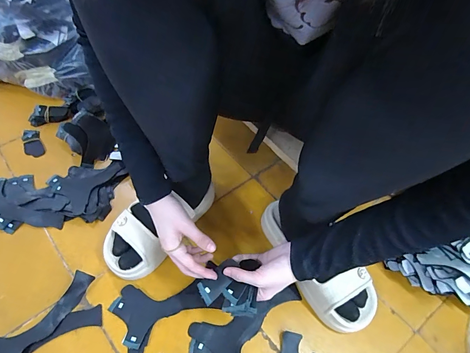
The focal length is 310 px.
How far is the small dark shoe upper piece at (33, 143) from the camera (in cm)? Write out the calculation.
Edges: (34, 129), (34, 157)
True size: about 6.2 cm
Apparent size = 157 - 129 = 28 px
Depth = focal length * true size / apparent size = 310 * 6.2 / 28 = 68.6 cm
